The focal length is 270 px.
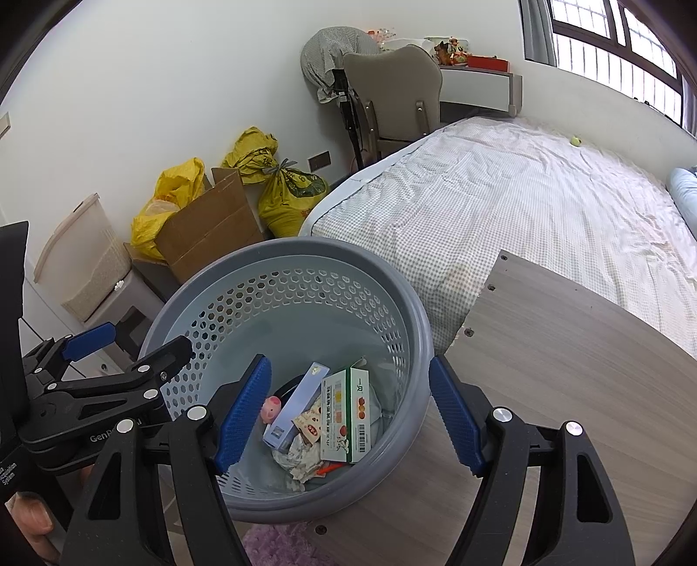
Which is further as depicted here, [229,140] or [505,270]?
[229,140]

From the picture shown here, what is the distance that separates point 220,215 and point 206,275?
715mm

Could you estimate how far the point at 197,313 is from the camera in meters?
0.268

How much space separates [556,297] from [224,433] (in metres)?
0.277

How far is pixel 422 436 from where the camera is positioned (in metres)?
0.157

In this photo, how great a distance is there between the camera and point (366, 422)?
1.032 ft

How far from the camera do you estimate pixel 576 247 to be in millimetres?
356

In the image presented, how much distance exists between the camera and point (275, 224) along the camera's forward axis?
124.1cm

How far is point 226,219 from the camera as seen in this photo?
883mm

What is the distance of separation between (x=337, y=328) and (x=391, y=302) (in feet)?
0.427

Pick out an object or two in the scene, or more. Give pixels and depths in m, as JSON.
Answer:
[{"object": "blue box", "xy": [294, 407], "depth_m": 0.373}, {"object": "green box", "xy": [348, 413], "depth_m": 0.315}, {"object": "wooden table", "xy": [566, 370], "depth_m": 0.157}, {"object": "pig", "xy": [272, 407], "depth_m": 0.369}]

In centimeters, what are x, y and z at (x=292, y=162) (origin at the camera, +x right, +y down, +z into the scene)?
(-27.1, -63.5, 112.8)

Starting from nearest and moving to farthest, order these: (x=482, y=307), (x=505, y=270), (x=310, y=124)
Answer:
(x=482, y=307), (x=505, y=270), (x=310, y=124)

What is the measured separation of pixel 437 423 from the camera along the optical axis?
0.526 feet

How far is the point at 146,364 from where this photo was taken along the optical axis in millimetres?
109

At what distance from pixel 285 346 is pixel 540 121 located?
164.2 cm

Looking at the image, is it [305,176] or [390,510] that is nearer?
[390,510]

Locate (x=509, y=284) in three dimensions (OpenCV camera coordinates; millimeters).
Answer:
(154, -13, 225)
